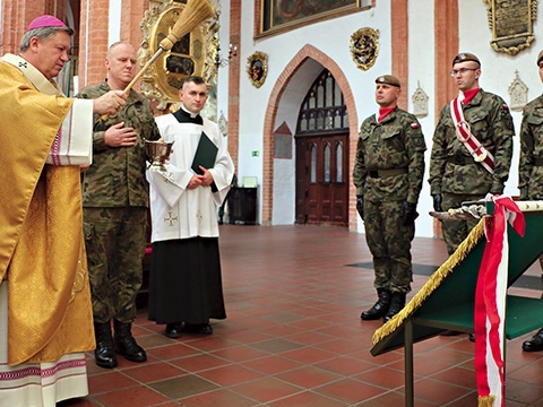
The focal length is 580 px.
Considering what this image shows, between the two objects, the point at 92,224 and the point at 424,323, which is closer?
the point at 424,323

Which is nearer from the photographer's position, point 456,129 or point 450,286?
point 450,286

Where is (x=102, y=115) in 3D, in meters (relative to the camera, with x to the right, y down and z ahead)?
(-0.78, -0.40, 2.66)

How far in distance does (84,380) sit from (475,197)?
2654mm

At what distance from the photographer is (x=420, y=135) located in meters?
4.13

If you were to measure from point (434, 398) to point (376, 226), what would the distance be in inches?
71.3

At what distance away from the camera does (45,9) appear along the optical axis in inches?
405

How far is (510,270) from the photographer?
251cm

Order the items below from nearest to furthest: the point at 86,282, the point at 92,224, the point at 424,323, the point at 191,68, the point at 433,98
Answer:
1. the point at 424,323
2. the point at 86,282
3. the point at 92,224
4. the point at 191,68
5. the point at 433,98

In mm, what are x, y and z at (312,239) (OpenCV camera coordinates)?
(830, 716, 11594)

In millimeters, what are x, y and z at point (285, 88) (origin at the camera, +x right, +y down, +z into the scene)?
(385, -3123, 15688)

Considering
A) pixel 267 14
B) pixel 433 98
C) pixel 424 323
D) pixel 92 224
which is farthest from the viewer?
pixel 267 14

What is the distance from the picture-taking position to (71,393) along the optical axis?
2482 millimetres

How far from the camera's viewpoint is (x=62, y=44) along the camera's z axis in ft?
8.20

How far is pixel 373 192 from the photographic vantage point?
428cm

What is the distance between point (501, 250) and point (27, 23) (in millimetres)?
9572

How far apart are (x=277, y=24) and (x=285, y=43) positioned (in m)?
0.66

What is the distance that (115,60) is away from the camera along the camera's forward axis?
314 centimetres

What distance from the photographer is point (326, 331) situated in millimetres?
3919

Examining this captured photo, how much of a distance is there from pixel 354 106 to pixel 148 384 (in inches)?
470

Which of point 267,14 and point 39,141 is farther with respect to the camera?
point 267,14

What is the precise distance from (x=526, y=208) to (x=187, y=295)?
2.28 meters

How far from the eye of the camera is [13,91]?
7.48 ft
